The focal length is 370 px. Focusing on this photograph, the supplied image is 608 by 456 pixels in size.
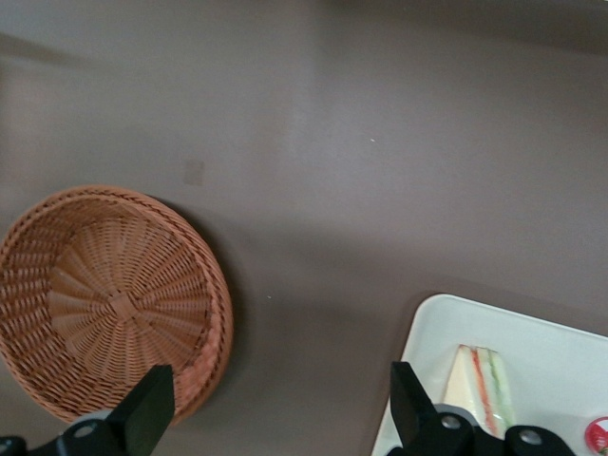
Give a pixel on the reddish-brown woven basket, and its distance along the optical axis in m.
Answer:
(105, 295), 0.462 m

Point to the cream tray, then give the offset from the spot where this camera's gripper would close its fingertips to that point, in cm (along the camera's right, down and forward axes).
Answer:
(541, 342), offset (28.5, 7.4, 26.1)

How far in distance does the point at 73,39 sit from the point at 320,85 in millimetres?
309

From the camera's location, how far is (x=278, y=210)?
1.453 ft

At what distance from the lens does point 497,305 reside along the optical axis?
1.405 ft

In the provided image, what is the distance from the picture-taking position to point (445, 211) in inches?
16.68

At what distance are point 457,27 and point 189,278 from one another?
1.380 ft

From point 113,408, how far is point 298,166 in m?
0.373

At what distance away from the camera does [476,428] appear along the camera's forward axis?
0.105 meters

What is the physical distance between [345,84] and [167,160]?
9.12 inches

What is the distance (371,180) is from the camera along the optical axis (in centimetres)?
42.9

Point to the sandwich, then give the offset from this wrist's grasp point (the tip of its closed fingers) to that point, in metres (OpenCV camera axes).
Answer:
(480, 384), offset (0.203, 0.113, 0.239)

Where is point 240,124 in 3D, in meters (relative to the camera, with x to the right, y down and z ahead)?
(-0.078, -0.129, 0.437)

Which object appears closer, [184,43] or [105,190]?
[105,190]

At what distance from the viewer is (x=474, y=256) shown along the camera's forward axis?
42.5cm

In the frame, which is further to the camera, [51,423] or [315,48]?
[51,423]

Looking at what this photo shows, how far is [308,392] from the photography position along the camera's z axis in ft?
1.519

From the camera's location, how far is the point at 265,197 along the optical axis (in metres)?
0.443

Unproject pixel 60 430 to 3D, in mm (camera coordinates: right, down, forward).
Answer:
(-340, 272, 506)

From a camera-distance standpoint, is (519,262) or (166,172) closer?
(519,262)
